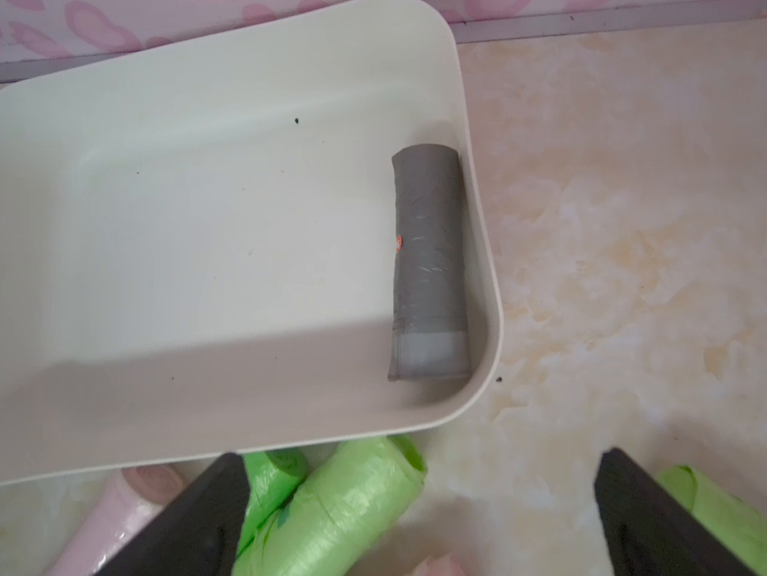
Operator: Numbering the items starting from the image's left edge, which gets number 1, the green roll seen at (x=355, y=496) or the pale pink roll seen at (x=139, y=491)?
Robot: the pale pink roll
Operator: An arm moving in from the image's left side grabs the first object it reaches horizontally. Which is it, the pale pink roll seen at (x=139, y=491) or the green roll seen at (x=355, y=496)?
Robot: the pale pink roll
